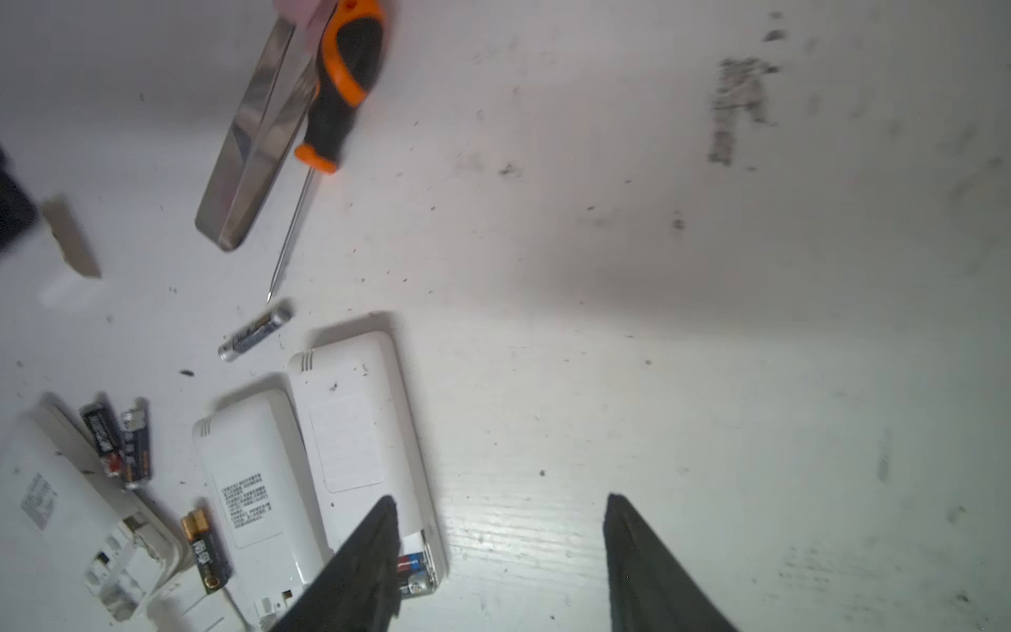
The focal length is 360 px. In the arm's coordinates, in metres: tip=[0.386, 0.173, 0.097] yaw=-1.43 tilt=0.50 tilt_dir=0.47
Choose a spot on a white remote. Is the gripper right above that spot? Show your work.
White remote: at (356, 427)
Going straight down, the gripper lands at: (529, 419)
Gap right in the image ≈ -0.083 m
Gap up in the image ≈ -0.002 m
Image right, in the arm's axes = (cos(yaw), sin(yaw)) = (cos(-1.43), sin(-1.43)) = (0.140, -0.990)
Image up, in the arm's axes = (-sin(yaw), cos(yaw)) = (0.990, 0.140)
Move = gap right · image right + gap up · image up = -0.083 · (0.140, -0.990) + (-0.002) · (0.990, 0.140) = (-0.014, 0.082) m
New position = tip + move = (0.386, 0.173) + (-0.014, 0.082) = (0.372, 0.255) m
Length of the move = √((-0.014)² + 0.082²) = 0.083 m
Lined up (within 0.02 m)? 0.083 ≥ 0.02, so no
